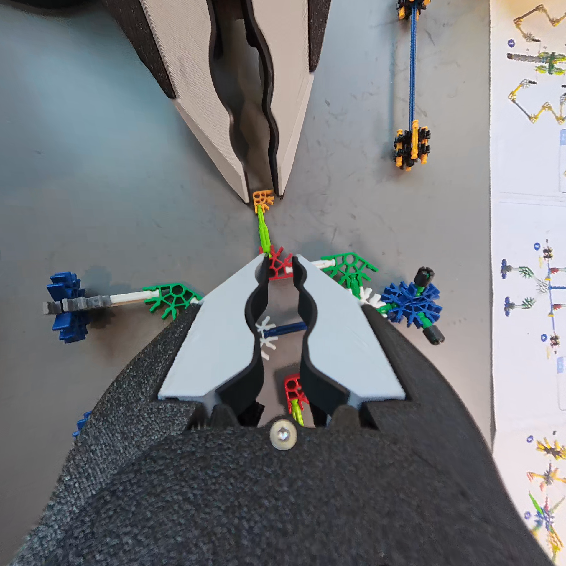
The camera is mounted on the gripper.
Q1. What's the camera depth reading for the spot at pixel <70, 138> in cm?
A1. 14.7

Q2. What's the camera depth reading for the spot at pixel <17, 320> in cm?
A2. 14.1

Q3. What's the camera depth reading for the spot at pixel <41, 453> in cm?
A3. 14.2

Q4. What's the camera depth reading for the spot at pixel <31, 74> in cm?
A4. 14.4

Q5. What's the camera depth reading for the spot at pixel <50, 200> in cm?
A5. 14.5

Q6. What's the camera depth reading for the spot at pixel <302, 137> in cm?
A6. 17.0

